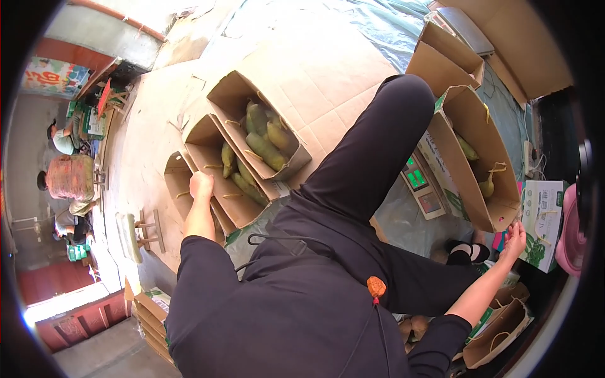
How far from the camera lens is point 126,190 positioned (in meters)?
1.143

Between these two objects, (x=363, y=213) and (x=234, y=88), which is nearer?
(x=363, y=213)

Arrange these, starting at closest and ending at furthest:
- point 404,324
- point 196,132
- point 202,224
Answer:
point 202,224, point 196,132, point 404,324

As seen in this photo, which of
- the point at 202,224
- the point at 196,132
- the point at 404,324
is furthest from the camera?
the point at 404,324

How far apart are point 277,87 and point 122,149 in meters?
1.531

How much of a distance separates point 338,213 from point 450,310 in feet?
1.132

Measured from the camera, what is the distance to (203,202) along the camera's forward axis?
1.413ft

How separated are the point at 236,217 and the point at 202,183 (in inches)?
5.75

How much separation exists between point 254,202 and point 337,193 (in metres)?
0.458

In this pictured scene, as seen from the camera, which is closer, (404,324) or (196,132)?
(196,132)

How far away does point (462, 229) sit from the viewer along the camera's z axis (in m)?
0.578

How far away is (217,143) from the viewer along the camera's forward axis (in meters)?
0.656

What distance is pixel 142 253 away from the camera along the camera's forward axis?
1.085 m

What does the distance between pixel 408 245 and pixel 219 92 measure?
90.9cm

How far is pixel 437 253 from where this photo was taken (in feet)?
1.970

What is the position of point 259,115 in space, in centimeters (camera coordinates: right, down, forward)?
(-12.5, -24.0, 60.5)

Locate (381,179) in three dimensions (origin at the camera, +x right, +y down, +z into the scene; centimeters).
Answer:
(15.7, -1.6, 33.9)

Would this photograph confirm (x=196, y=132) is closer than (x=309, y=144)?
Yes

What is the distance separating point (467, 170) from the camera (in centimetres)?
31.2

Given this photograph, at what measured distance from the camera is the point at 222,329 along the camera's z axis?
12.3 centimetres

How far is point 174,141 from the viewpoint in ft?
3.073

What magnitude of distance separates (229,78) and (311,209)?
50.4 cm

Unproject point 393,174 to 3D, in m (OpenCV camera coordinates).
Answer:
(0.184, -0.026, 0.338)
